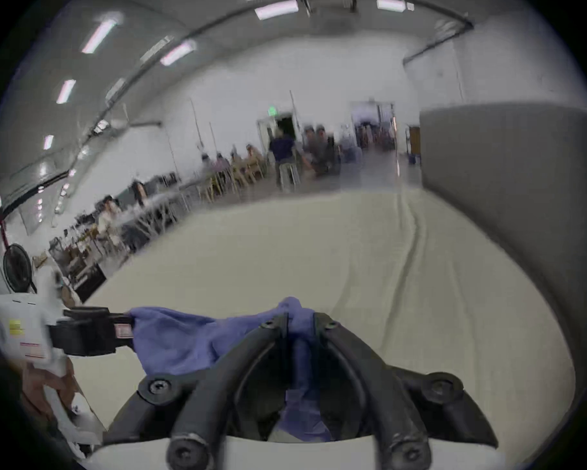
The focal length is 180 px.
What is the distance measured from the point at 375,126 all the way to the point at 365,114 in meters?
0.583

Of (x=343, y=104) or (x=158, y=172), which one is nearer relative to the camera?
(x=343, y=104)

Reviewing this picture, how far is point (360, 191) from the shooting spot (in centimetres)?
114.7

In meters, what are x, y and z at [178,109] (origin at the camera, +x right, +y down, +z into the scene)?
(-5.128, -5.522, 5.824)

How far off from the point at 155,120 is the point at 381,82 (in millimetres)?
9906

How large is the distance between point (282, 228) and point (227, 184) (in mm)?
4867

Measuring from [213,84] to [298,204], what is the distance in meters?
7.894

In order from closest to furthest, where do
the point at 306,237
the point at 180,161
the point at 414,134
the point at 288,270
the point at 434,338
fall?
the point at 434,338 < the point at 288,270 < the point at 306,237 < the point at 414,134 < the point at 180,161

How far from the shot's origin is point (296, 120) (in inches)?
231.77

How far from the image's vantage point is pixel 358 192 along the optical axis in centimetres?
113.0

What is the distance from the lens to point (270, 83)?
5251mm

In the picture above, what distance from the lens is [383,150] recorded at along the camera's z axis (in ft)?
19.784

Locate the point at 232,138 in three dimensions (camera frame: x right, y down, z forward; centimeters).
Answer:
(-244.2, -384.6, 643.0)

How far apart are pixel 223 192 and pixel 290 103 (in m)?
4.086

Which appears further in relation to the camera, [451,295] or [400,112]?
[400,112]

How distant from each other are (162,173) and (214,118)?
3960 millimetres

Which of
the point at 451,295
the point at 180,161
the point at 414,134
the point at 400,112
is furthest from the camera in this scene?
the point at 180,161

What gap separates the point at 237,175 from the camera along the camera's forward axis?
466.9 centimetres

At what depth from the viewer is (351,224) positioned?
76.6cm

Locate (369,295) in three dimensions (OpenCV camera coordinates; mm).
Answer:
(188, 153, 418)

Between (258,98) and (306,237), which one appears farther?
(258,98)

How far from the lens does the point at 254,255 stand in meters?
0.706

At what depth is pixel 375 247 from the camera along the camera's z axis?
0.587m
